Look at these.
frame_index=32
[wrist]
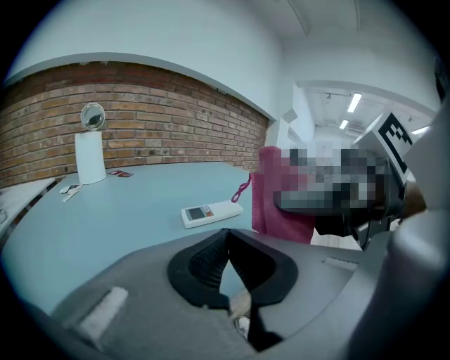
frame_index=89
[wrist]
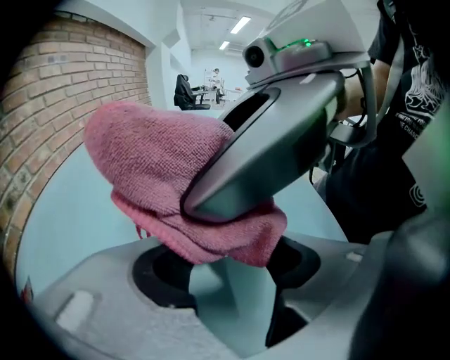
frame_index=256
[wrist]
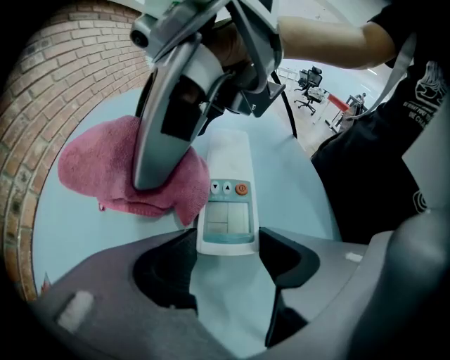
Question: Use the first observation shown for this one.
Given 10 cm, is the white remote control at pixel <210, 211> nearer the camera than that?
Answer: no

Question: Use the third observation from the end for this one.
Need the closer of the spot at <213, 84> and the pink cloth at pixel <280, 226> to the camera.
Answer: the pink cloth at pixel <280, 226>

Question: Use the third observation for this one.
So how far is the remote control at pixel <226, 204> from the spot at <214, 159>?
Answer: 4.3 cm

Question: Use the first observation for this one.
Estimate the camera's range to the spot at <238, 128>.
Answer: 110.6 cm

